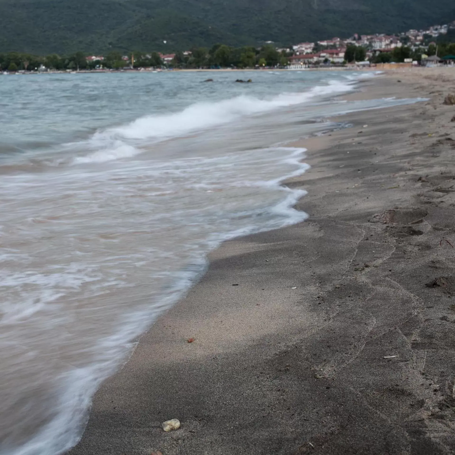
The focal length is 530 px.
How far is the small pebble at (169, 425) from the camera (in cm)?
204.7
